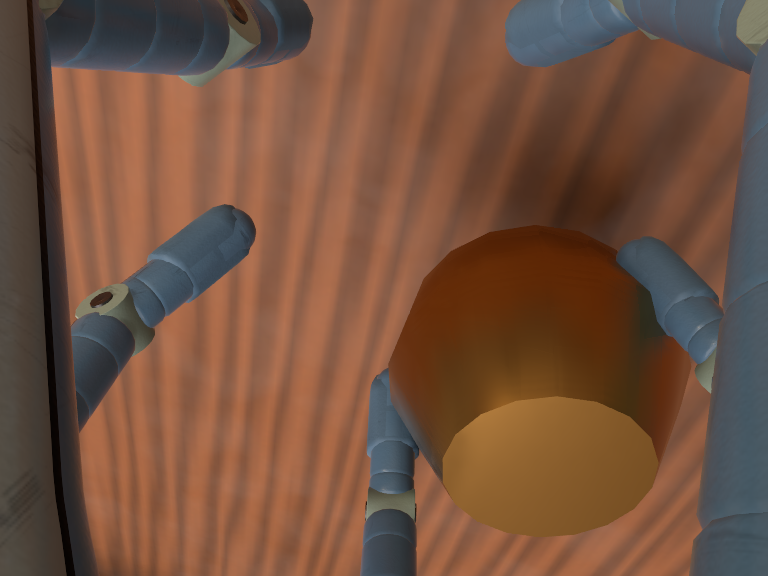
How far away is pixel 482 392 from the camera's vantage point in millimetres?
159

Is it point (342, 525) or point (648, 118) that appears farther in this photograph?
point (342, 525)

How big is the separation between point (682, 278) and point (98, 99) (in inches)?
8.06

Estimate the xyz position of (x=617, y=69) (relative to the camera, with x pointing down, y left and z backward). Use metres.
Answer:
(-0.064, -0.069, -0.208)

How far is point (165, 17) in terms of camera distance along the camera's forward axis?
3.65 inches

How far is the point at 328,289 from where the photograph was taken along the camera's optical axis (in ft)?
0.955

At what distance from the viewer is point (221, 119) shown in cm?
24.9

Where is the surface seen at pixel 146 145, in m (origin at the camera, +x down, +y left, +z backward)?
(-0.053, 0.088, -0.263)

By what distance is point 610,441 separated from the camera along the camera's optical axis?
15.9cm

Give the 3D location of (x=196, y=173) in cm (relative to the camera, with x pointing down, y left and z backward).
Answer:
(-4.3, 7.1, -26.7)

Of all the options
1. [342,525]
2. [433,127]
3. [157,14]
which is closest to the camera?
[157,14]

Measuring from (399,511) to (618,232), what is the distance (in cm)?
12.5

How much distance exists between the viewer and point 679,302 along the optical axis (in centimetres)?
16.4

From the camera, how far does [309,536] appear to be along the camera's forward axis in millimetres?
427

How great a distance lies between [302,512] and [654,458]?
0.287 meters

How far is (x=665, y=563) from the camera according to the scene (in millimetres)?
366

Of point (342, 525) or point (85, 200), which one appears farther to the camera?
point (342, 525)

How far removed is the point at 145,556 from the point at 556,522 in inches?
15.83

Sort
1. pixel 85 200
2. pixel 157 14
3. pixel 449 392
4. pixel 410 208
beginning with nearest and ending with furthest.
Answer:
pixel 157 14 < pixel 449 392 < pixel 410 208 < pixel 85 200

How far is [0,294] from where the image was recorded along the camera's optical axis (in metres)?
0.049

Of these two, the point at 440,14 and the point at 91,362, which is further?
the point at 440,14

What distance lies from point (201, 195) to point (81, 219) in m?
0.060

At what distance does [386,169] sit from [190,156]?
0.074m
